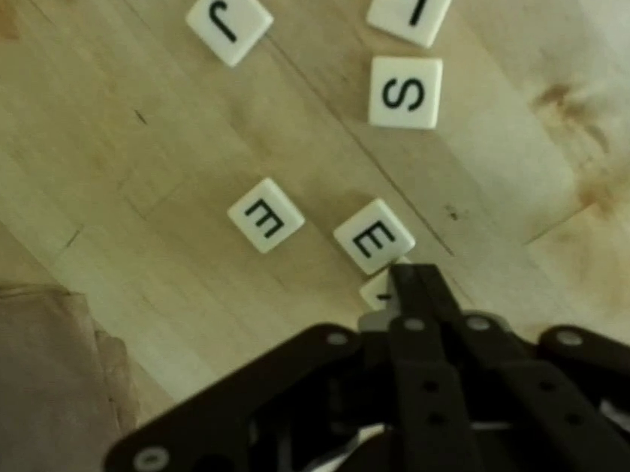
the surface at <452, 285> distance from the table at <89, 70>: 13.2 cm.
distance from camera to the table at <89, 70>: 17.2 cm.
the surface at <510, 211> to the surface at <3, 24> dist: 16.6 cm.
